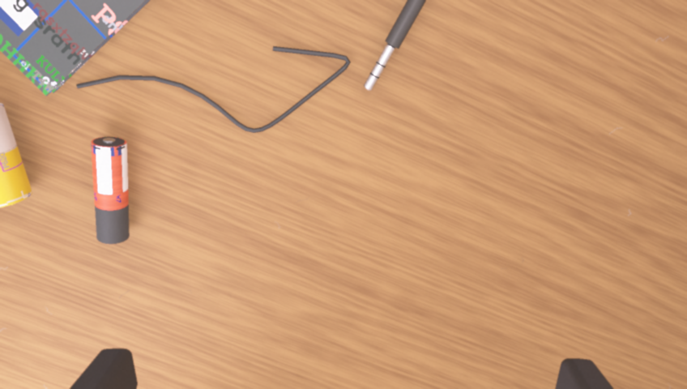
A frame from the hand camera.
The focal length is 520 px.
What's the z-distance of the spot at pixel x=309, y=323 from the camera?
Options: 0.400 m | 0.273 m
0.400 m
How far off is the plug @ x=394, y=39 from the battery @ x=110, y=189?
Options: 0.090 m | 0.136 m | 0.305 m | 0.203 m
0.203 m
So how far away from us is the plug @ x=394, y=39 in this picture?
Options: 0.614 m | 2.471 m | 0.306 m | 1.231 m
0.306 m
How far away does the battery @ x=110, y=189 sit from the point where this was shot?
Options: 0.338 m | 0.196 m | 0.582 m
0.338 m
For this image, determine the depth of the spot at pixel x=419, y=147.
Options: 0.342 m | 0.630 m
0.342 m
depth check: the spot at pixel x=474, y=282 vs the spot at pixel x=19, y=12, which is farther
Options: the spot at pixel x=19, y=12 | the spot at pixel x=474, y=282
the spot at pixel x=474, y=282
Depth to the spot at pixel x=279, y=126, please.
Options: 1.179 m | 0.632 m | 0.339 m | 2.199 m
0.339 m
